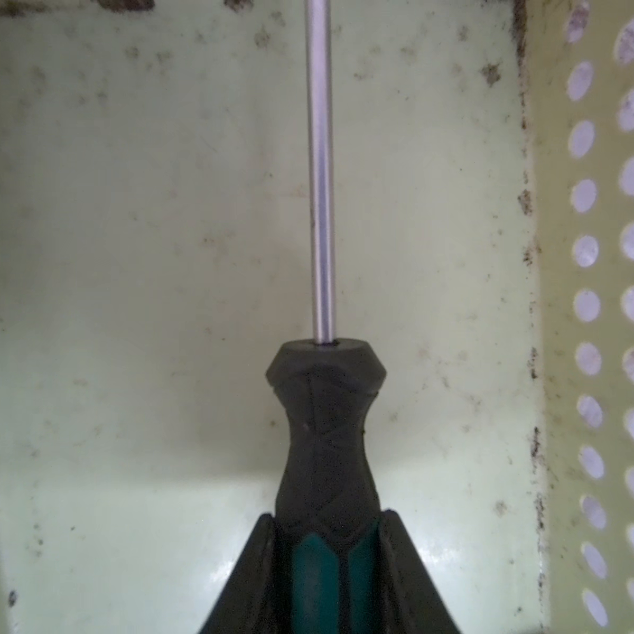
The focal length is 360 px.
From the end effector fingertips to the screwdriver it is 2.9 centimetres.
